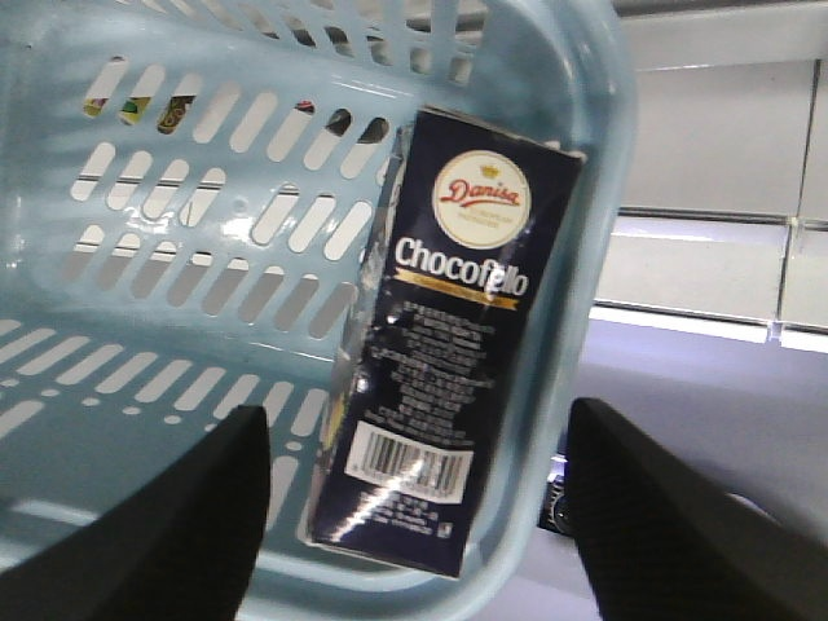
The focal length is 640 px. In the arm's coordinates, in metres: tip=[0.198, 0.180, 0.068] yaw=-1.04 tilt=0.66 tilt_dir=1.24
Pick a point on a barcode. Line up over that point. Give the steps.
Barcode: at (406, 463)
Spot straight below the gripper: (477, 435)
Gap right in the image ≈ -0.016 m
Gap up in the image ≈ -0.008 m
Image right, in the arm's axes = (cos(yaw), sin(yaw)) = (cos(-1.04), sin(-1.04)) = (0.506, -0.862)
Image up, in the arm's axes = (-sin(yaw), cos(yaw)) = (0.862, 0.506)
Move = gap right * image right + gap up * image up = -0.016 * (0.506, -0.862) + (-0.008) * (0.862, 0.506) = (-0.015, 0.010) m
Target = tip + move = (0.198, 0.180) + (-0.015, 0.010) = (0.183, 0.190) m
Length of the move = sqrt((-0.015)^2 + 0.010^2) = 0.018 m
Lined up before moving (within 0.02 m)? 0.018 < 0.02, so yes
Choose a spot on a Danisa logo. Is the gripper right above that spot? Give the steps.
Danisa logo: at (481, 194)
Spot straight below the gripper: (477, 435)
Gap right in the image ≈ 0.008 m
Gap up in the image ≈ 0.053 m
Image right, in the arm's axes = (cos(yaw), sin(yaw)) = (cos(-1.04), sin(-1.04)) = (0.506, -0.862)
Image up, in the arm's axes = (-sin(yaw), cos(yaw)) = (0.862, 0.506)
Move = gap right * image right + gap up * image up = 0.008 * (0.506, -0.862) + 0.053 * (0.862, 0.506) = (0.050, 0.020) m
Target = tip + move = (0.198, 0.180) + (0.050, 0.020) = (0.248, 0.200) m
Length of the move = sqrt(0.050^2 + 0.020^2) = 0.054 m
Lined up (within 0.02 m)? 0.054 >= 0.02, so no
